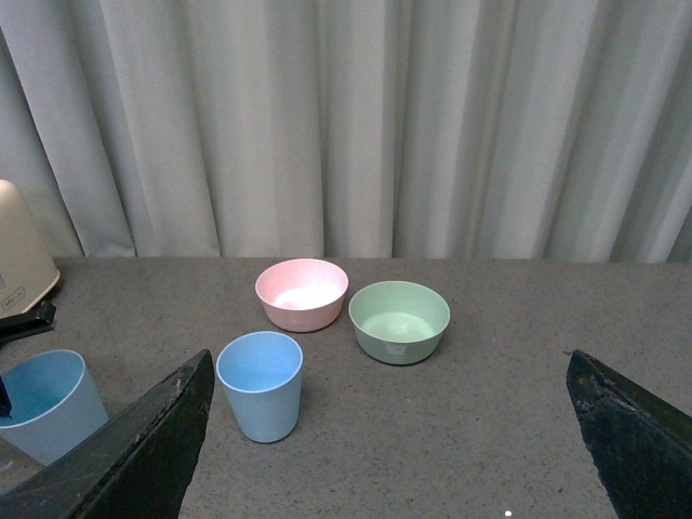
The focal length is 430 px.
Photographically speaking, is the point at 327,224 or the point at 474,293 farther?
the point at 327,224

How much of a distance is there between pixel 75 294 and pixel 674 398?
768mm

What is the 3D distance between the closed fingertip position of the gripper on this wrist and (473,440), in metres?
0.36

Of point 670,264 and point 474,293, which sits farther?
point 670,264

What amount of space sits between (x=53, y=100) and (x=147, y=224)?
213 millimetres

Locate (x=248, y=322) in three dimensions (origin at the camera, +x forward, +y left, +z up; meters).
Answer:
(0.565, 0.129, -0.076)

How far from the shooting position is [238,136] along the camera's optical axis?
24.39 inches

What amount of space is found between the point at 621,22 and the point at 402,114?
0.31 m

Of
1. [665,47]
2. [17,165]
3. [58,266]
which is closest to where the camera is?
[665,47]

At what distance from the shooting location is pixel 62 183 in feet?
2.07

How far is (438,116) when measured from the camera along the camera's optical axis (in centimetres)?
62.5

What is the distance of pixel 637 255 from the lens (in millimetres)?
733

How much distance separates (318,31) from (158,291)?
16.80 inches

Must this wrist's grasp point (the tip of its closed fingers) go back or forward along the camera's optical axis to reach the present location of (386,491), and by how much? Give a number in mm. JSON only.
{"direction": "forward", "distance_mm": 264}

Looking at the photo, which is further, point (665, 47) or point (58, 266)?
point (58, 266)

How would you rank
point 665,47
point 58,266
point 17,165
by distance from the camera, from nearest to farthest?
point 665,47, point 17,165, point 58,266

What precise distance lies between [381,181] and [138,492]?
0.61 m

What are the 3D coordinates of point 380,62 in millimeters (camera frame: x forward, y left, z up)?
(560, -43, 265)

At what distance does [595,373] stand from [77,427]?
0.39m

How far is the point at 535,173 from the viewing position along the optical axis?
0.65 meters

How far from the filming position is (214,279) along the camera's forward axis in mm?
657

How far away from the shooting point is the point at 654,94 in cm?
57.8

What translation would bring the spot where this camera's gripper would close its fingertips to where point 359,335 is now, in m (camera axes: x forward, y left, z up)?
(0.393, -0.007, -0.059)

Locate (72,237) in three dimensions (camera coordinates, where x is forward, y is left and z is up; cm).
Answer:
(70.0, 44.9, 4.5)

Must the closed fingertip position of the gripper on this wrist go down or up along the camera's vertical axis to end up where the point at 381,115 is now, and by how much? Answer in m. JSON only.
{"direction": "up", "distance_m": 0.230}

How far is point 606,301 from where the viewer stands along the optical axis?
60.9 cm

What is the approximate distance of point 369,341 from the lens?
1.586 ft
